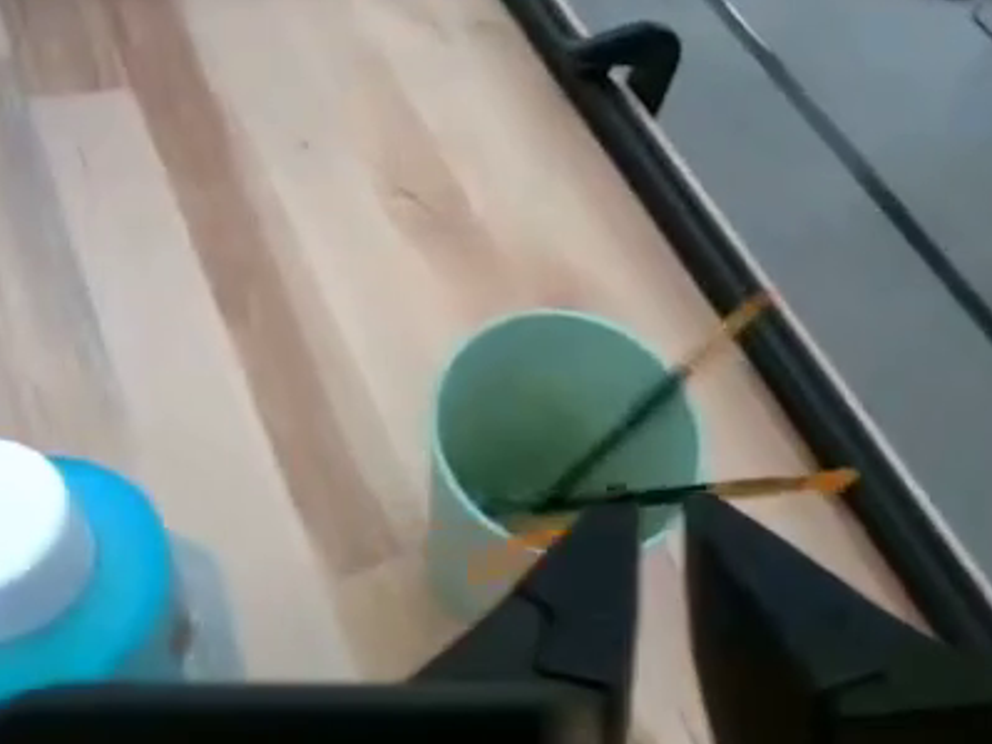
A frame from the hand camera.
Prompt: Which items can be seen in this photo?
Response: The photo shows a cup, two thin brush-like sticks, part of a bottle, a wooden surface with a dark edge, and the dark jaws of a gripper.

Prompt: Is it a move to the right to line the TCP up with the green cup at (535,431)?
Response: No

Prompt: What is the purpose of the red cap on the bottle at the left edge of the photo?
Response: The cap on that bottle is white rather than red, and its specific purpose cannot be determined from the photo beyond its position on top.

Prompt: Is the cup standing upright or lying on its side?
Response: The cup is standing upright on the wooden surface.

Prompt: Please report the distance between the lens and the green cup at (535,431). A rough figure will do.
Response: Looking through the camera, the green cup at (535,431) is about 28cm away.

